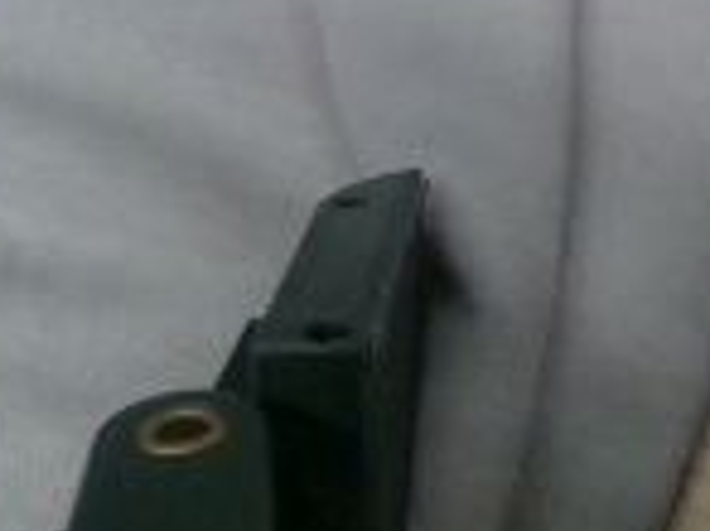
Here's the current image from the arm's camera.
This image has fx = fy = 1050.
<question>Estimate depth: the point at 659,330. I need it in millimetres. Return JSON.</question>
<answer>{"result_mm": 94}</answer>
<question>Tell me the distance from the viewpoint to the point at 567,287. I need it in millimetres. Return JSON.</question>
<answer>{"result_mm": 98}</answer>
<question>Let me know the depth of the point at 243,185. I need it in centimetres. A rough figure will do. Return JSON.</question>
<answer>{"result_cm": 11}</answer>
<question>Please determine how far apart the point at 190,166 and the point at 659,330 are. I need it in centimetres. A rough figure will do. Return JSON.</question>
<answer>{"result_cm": 5}</answer>
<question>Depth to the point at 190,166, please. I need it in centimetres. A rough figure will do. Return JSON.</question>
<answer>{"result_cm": 11}</answer>
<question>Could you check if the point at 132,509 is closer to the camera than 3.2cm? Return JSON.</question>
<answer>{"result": false}</answer>
